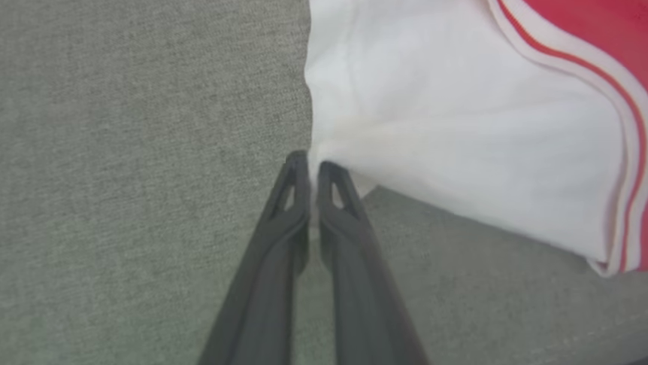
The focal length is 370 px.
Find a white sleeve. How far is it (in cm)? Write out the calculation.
Location: (454, 115)
Opposite edges: (308, 43), (624, 137)
Span in pixels = √((624 - 308)² + (137 - 43)²) = 330 px
Actual span ≈ 11.6 cm
Depth = focal length × actual span / span in pixels = 370 × 11.6 / 330 = 13.0 cm
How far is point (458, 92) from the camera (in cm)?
13.1
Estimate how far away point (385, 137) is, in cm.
12.5
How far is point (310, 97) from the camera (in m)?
0.142
